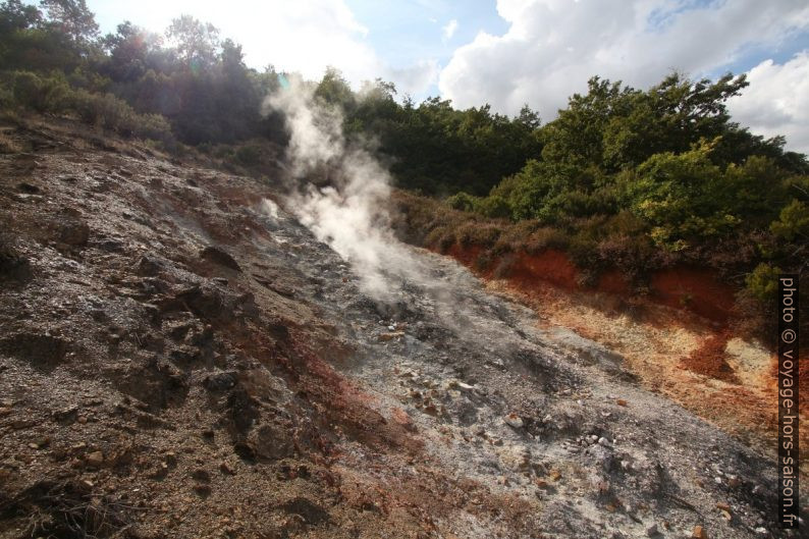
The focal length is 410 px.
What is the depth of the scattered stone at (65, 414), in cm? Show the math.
Edge pixels: (53, 417), (78, 407)
True span ≈ 23.4 cm
Apparent span = sqrt((78 - 53)^2 + (417 - 407)^2) = 27 px
Depth = focal length * true span / apparent span = 410 * 23.4 / 27 = 355.3 cm
